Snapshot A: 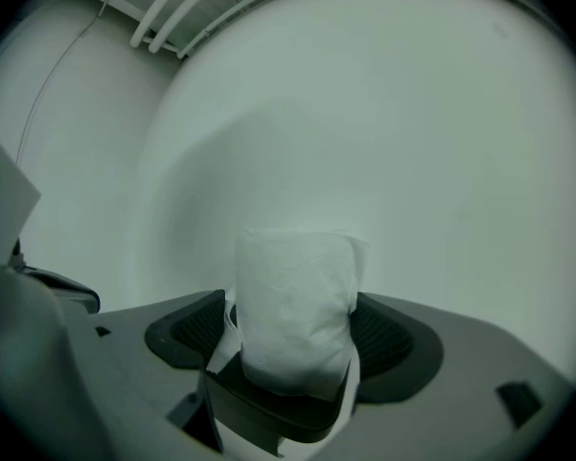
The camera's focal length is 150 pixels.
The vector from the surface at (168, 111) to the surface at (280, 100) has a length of 658mm.
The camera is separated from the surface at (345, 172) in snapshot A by 135mm.
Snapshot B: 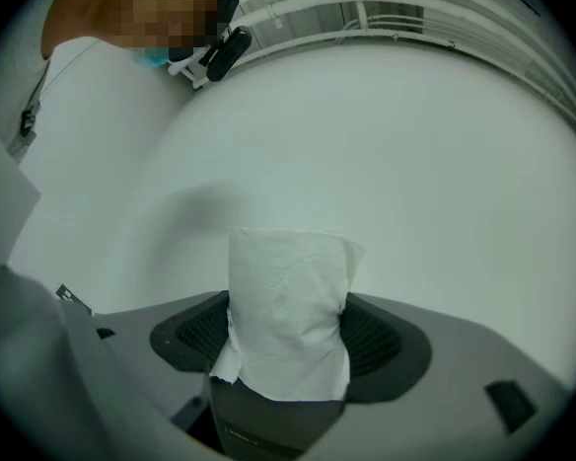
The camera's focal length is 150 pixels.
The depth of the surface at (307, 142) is 267mm.
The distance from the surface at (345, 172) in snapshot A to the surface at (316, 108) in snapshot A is 93mm.
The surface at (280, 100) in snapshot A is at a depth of 170mm.
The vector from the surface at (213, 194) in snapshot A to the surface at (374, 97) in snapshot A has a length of 257mm.
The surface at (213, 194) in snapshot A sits 222mm from the camera.
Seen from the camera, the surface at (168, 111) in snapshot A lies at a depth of 424mm.
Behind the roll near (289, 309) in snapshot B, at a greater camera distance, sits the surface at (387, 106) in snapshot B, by 168mm.
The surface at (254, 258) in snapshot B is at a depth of 74mm.
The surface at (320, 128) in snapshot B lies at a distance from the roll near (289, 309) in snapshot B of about 331mm.
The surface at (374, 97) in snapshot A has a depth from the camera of 118mm.
